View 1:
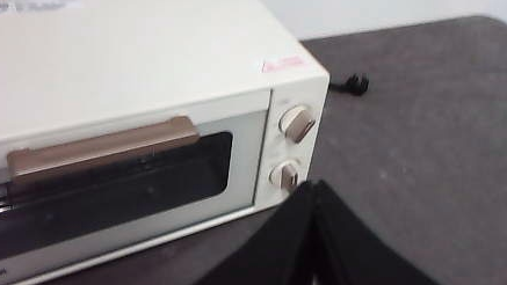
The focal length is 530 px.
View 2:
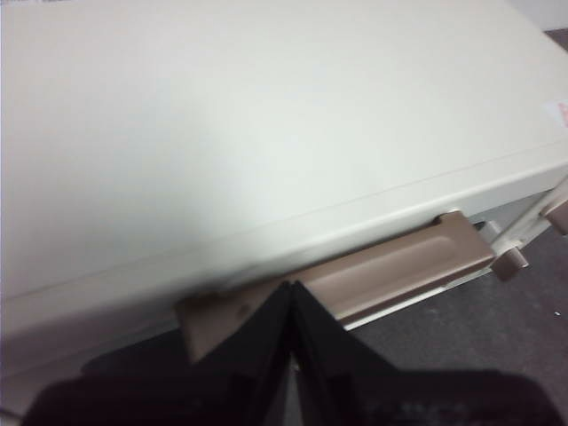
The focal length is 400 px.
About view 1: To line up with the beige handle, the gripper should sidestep left.
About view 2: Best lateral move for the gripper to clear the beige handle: left.
